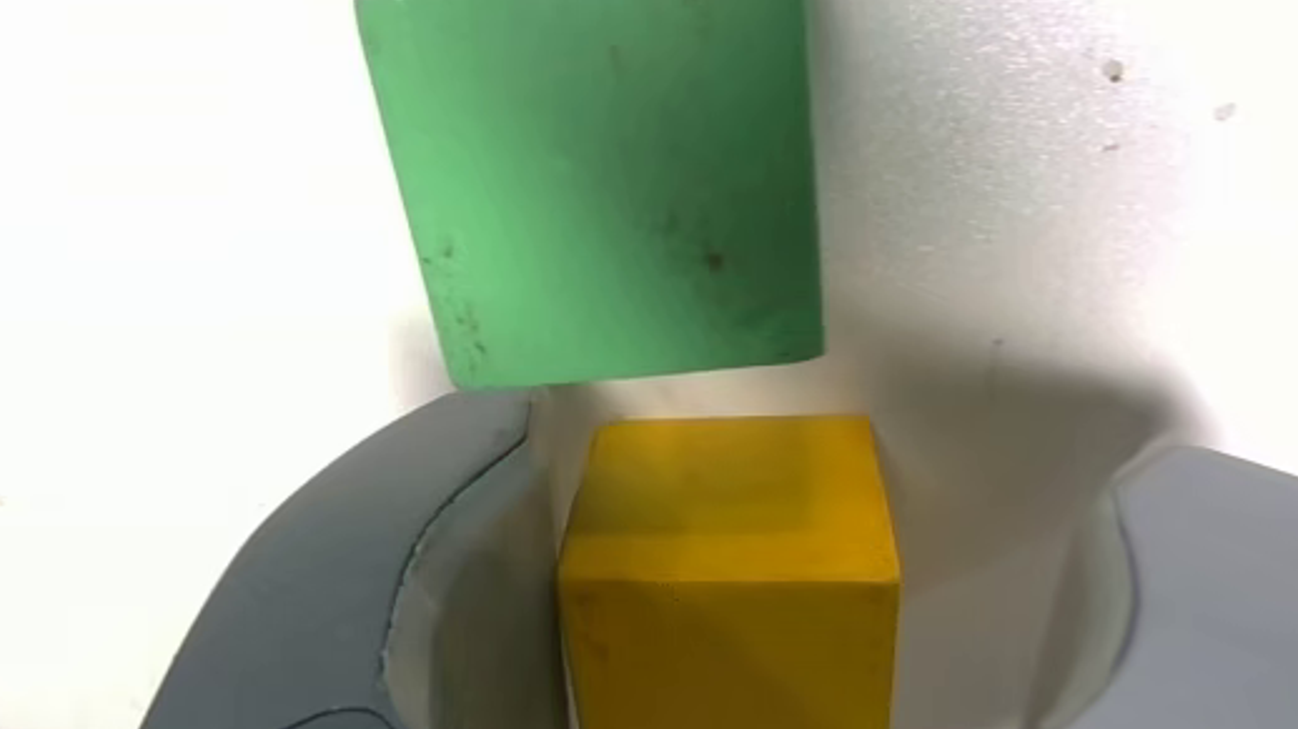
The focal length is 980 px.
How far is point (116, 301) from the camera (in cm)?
15.6
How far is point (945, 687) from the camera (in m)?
0.167
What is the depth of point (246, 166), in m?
0.140
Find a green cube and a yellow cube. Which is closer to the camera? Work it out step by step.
Green cube: at (595, 98), depth ≈ 8.8 cm
Yellow cube: at (730, 567), depth ≈ 11.4 cm
Depths: 8.8 < 11.4
Answer: green cube
